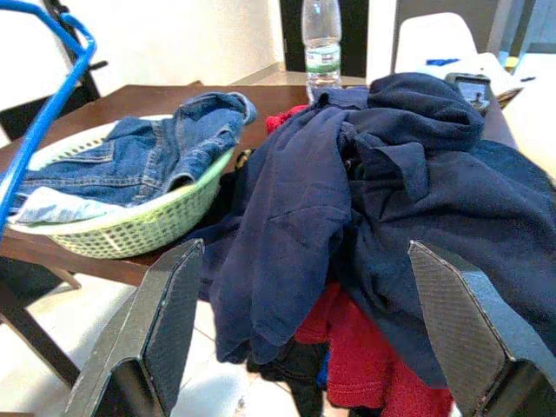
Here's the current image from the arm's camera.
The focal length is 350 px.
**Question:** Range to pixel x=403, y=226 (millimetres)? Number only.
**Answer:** 321

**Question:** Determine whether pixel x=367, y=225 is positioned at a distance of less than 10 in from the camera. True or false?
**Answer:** False

